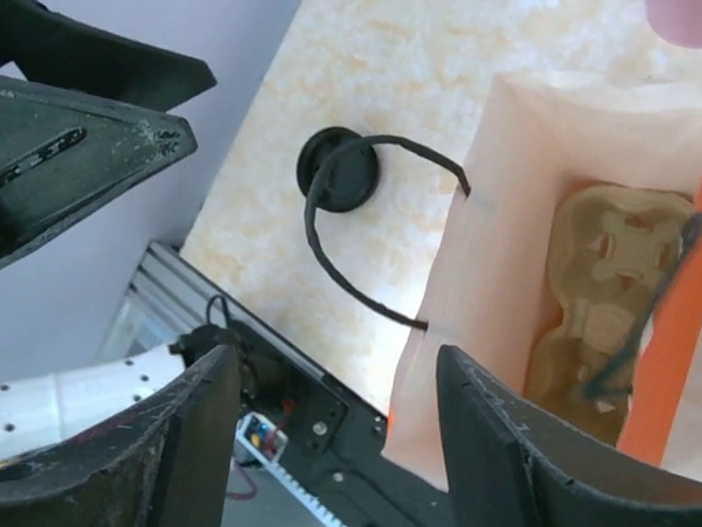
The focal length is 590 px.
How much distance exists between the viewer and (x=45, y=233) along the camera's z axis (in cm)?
19.8

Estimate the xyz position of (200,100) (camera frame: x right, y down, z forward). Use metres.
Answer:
(-0.205, -0.221, 0.808)

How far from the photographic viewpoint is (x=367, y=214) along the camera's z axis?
66.4 cm

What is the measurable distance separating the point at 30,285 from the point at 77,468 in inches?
30.69

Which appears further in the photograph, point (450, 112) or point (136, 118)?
point (450, 112)

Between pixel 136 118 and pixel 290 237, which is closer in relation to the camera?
pixel 136 118

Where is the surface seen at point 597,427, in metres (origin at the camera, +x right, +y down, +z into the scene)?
(0.207, 0.138, 0.492)

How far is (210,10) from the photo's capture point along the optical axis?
76.3 centimetres

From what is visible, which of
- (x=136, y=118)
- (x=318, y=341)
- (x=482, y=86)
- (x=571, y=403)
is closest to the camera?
(x=136, y=118)

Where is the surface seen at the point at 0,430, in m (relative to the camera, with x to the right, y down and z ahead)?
(-0.280, 0.133, 0.468)

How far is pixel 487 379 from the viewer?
0.115 m

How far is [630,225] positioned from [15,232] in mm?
418

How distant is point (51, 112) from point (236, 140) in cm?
62.9

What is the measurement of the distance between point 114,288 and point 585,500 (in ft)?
2.840

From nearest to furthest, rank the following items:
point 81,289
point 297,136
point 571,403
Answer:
point 571,403
point 297,136
point 81,289

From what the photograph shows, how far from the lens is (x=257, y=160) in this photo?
0.772m

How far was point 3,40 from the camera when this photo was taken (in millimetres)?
261

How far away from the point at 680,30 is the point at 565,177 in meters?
0.189

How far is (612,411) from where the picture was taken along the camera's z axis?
0.484 m

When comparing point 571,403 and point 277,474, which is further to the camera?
point 277,474

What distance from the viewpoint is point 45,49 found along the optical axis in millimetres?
264

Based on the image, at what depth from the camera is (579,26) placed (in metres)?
0.571

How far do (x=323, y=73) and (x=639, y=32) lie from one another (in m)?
0.360
